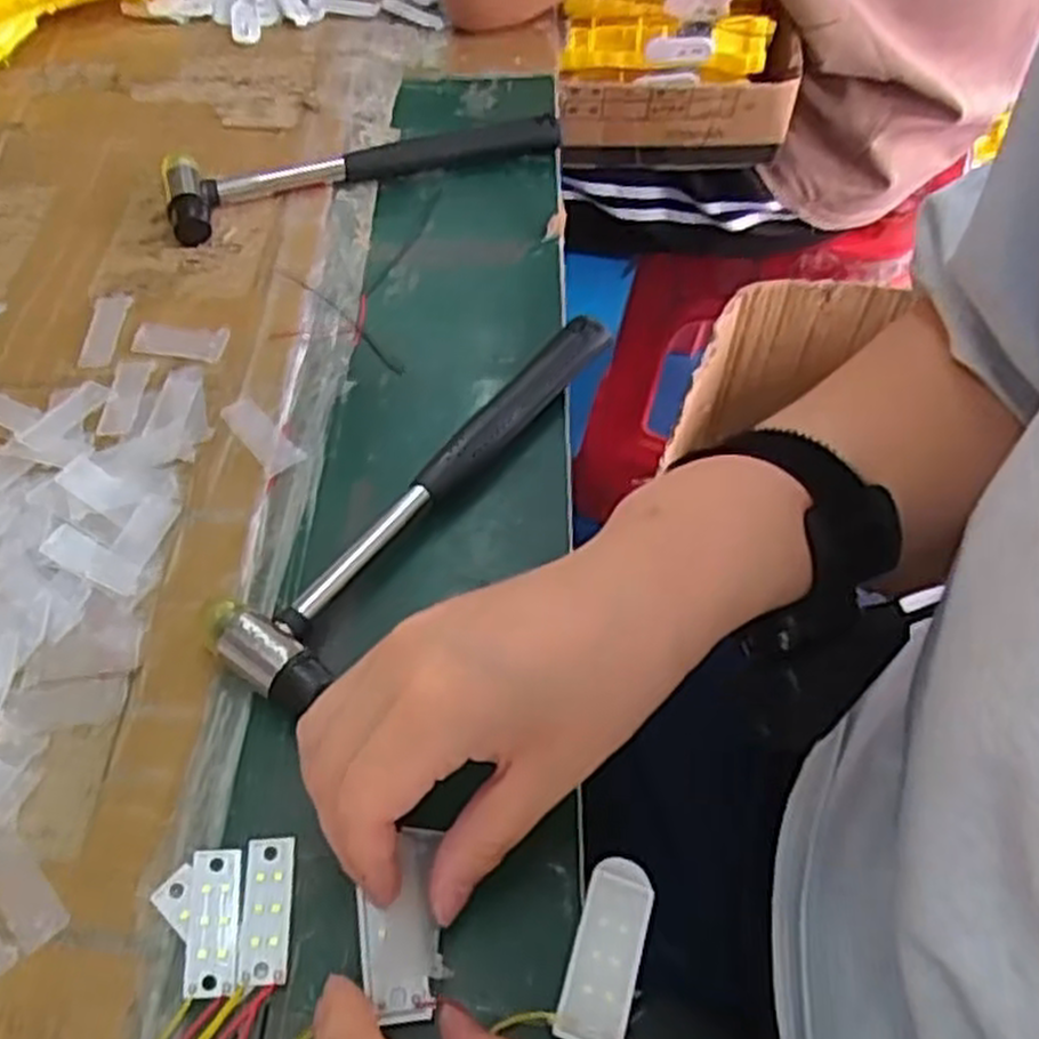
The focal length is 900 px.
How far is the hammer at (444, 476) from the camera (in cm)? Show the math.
Opposite edges: (584, 316), (267, 701)
Real size parallel to the image plane ≈ 21.6 cm
Size in pixels = √((584 - 267)² + (701 - 316)²) = 499 px
Distance = focal length · real size / size in pixels = 900 · 21.6 / 499 = 39.0 cm
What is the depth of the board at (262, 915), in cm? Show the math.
Opposite edges: (273, 838), (260, 988)
Real size parallel to the image plane ≈ 5.0 cm
Size in pixels = √((273 - 260)² + (988 - 838)²) = 151 px
Distance = focal length · real size / size in pixels = 900 · 5.0 / 151 = 29.8 cm
